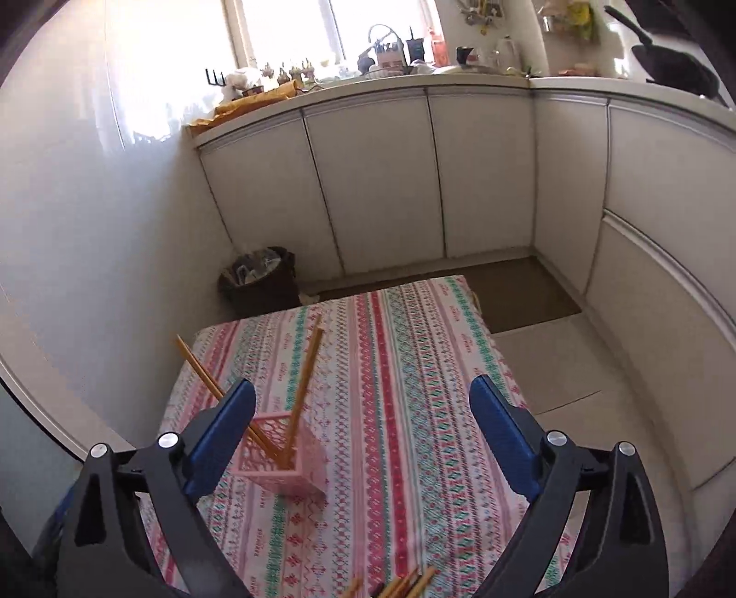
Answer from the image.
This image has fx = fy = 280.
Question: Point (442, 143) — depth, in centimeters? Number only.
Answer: 81.2

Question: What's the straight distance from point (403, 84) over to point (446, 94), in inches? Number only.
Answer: 5.7

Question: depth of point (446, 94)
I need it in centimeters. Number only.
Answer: 70.7

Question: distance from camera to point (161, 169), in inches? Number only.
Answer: 24.0

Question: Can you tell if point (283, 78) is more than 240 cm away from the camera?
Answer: Nope.

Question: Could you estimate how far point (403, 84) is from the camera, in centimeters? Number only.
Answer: 68.6

